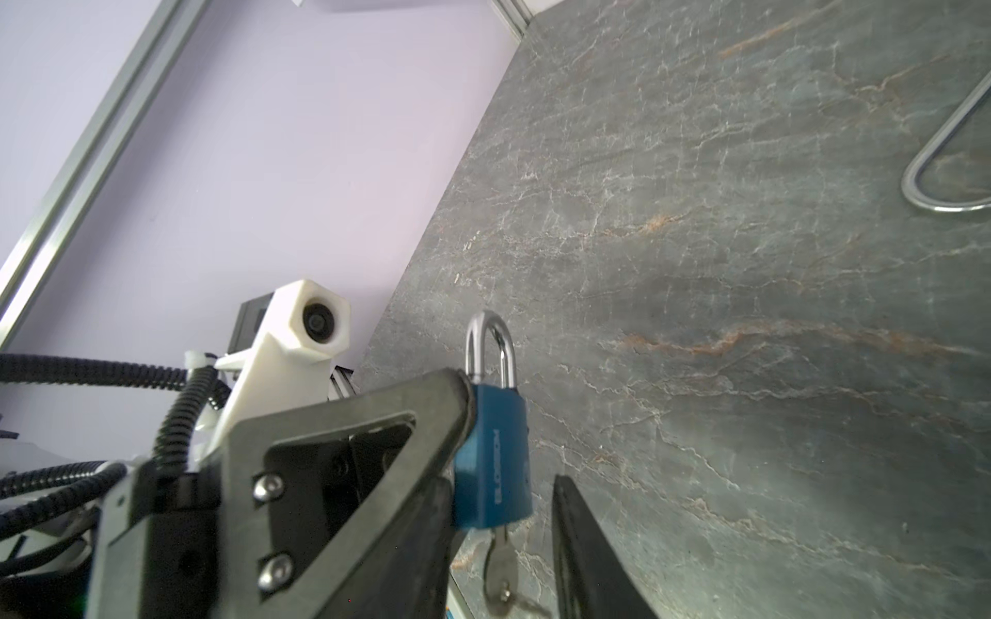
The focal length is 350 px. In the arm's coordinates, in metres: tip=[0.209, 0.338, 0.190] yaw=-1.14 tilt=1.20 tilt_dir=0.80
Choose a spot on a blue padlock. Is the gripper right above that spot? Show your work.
Blue padlock: pixel (493, 460)
Going straight down, the gripper lands at: (497, 496)
Error right in the image ≈ 0.002 m
Error up in the image ≈ 0.008 m
Image right, in the arm's axes = (cos(yaw), sin(yaw)) = (cos(-1.14), sin(-1.14)) = (0.418, -0.909)
Image up, in the arm's axes = (-sin(yaw), cos(yaw)) = (0.909, 0.418)
Move = error right × image right + error up × image up = 0.002 × (0.418, -0.909) + 0.008 × (0.909, 0.418) = (0.008, 0.002) m
Goal = tip + move = (0.209, 0.338) + (0.008, 0.002) = (0.217, 0.340) m
Length of the move = √(0.008² + 0.002²) = 0.008 m
Lined up (within 0.02 m)? 0.008 < 0.02, so yes
